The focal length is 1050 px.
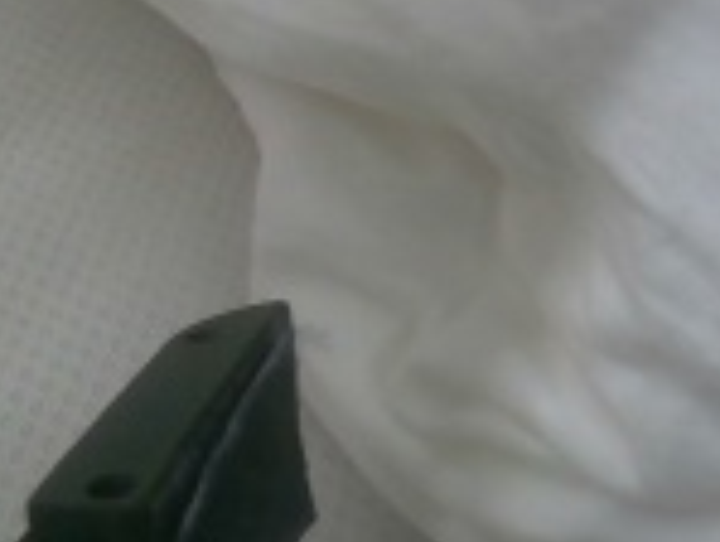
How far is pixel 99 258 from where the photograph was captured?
194 millimetres

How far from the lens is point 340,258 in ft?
0.566

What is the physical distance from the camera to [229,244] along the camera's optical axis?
196mm

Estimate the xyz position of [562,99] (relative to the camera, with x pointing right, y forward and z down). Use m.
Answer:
(0.028, 0.140, -0.023)

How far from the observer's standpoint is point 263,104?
0.187 m

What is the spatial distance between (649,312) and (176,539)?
0.251ft

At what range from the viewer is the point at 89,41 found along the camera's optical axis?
0.739ft

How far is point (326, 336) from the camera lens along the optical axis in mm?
168

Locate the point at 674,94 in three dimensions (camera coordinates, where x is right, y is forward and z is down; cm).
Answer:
(4.2, 13.8, -2.4)

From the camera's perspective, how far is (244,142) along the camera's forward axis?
0.688ft

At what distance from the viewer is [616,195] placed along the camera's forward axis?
0.439ft

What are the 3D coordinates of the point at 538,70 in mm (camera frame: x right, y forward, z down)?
(25, 143, -27)

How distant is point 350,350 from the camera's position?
0.166m
